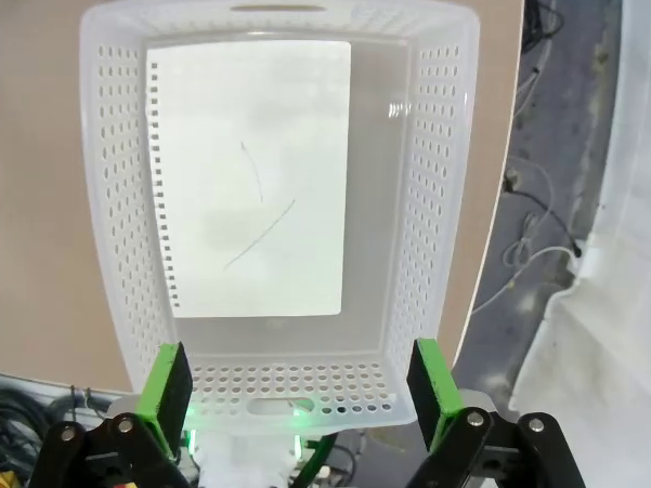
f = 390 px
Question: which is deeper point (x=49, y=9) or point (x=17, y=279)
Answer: point (x=17, y=279)

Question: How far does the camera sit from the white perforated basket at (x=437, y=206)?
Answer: 233mm

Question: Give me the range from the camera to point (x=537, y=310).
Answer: 1437mm

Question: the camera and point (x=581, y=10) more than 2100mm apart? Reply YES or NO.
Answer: NO

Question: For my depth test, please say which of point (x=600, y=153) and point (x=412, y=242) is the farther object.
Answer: point (x=600, y=153)

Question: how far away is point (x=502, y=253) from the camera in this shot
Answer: 1330mm

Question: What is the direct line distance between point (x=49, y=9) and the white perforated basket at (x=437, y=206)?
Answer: 318mm

